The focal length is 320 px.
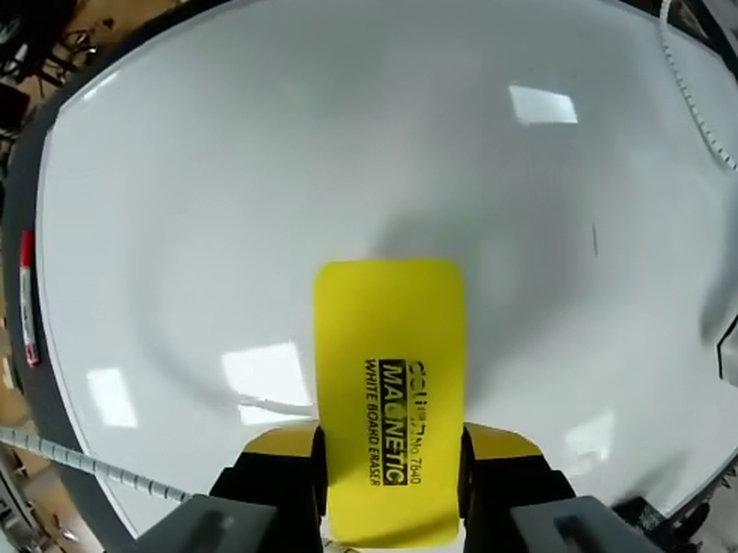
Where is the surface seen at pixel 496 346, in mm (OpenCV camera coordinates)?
(70, 38, 161)

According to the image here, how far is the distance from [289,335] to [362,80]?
15.2 cm

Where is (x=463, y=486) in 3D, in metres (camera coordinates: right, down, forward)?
(0.027, 0.062, 0.076)

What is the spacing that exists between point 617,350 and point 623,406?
4.7 centimetres

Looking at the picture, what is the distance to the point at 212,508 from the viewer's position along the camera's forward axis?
0.049m

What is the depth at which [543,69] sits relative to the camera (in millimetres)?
155

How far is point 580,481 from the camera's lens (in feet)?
0.524

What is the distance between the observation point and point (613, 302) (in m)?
0.157

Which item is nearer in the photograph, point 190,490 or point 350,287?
point 350,287

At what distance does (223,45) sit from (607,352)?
0.336 metres

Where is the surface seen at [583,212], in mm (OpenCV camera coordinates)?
(128, -40, 157)

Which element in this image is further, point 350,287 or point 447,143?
point 447,143

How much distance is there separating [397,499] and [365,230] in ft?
0.408

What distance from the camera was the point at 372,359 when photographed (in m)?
0.089

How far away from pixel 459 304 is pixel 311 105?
0.469 feet

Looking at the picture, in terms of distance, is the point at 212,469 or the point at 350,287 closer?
the point at 350,287

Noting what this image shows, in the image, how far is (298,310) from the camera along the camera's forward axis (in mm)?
165

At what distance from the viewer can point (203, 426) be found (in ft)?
0.557

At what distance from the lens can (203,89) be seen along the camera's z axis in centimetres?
16.5

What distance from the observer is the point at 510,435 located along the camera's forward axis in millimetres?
82

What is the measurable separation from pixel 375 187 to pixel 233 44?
15.4 centimetres
